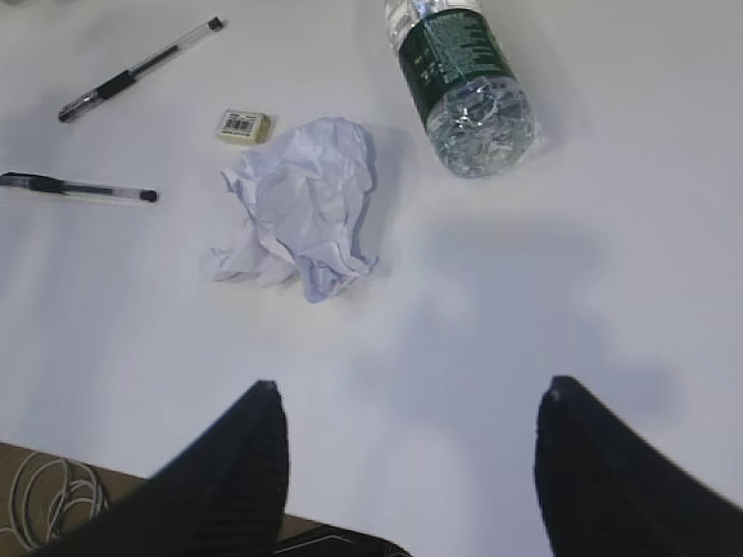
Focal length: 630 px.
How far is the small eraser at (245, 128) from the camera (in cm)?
44.5
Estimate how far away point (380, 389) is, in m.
0.36
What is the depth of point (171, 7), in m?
0.52
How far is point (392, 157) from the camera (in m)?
0.41
